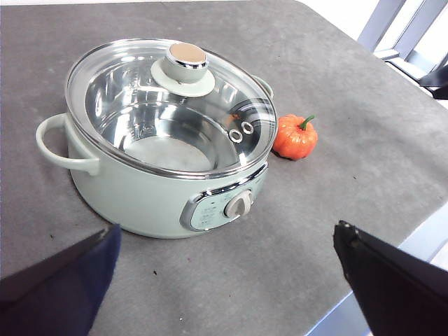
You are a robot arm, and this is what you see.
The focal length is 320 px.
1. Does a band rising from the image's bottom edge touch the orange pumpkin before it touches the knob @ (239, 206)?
no
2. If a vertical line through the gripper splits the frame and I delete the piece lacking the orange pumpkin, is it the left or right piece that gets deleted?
left
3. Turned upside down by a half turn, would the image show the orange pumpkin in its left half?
yes
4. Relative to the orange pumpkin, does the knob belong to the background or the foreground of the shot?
the foreground
